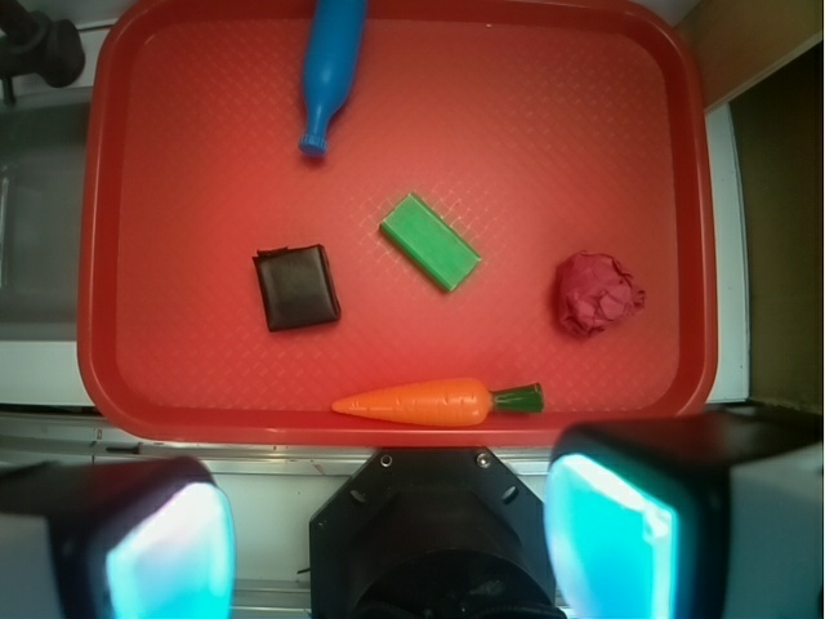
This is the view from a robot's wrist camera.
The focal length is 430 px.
Q: In three-dimensional space, how far apart are the blue bottle seen at (328,71) and the red tray seen at (181,154), in mm? Answer in a sentence.
A: The vector from the blue bottle seen at (328,71) to the red tray seen at (181,154) has a length of 107 millimeters.
Q: Would the red paper seen at (598,293) make it through a 30 millimeters-wide passage?
A: No.
Q: What's the depth to the green block seen at (429,243), in mm? Answer in a sentence.
A: The green block seen at (429,243) lies at roughly 257 millimeters from the camera.
Q: What's the depth of the red tray seen at (181,154) in this frame, in mm? Answer in a sentence.
A: The distance between the camera and the red tray seen at (181,154) comes out to 266 millimeters.
Q: What's the range from the camera to the orange carrot seen at (432,402), in mm? Answer in a sentence.
A: From the viewpoint of this photo, the orange carrot seen at (432,402) is 248 millimeters away.
